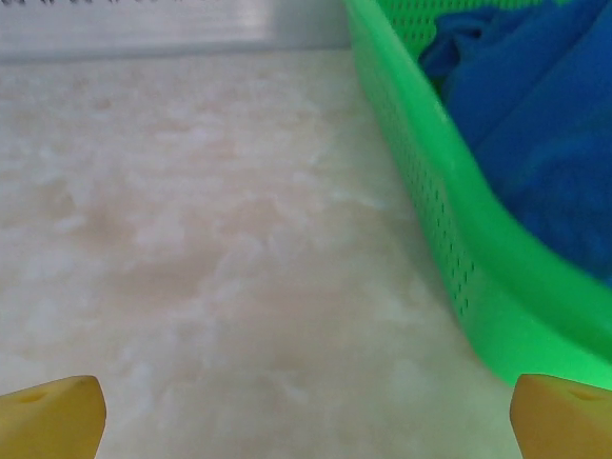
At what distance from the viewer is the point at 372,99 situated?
29.9cm

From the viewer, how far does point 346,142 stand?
28.9cm

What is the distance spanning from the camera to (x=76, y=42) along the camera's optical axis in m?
0.405

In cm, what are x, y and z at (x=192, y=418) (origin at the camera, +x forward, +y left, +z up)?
(16.1, 4.5, -7.4)

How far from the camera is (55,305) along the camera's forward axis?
197 mm

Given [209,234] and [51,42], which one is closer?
[209,234]

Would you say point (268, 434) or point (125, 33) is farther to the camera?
point (125, 33)

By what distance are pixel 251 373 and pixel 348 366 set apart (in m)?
0.041

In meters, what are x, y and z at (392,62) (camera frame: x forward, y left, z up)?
(0.160, -0.033, 0.064)

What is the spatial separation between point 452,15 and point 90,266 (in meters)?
0.287

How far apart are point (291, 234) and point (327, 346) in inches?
2.75

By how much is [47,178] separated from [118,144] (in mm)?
50

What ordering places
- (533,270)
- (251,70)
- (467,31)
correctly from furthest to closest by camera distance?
(251,70) → (467,31) → (533,270)

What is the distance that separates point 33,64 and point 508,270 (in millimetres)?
436

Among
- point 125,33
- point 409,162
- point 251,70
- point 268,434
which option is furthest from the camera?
point 125,33

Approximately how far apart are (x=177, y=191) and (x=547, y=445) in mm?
225

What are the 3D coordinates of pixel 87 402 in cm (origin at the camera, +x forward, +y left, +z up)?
(8.6, 4.6, -3.7)

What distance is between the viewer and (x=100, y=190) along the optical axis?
0.255 meters

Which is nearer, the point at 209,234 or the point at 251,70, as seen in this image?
the point at 209,234

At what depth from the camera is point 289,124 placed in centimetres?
30.5

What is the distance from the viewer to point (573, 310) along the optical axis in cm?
8.8

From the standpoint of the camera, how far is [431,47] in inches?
11.58

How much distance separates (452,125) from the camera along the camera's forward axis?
13.1cm
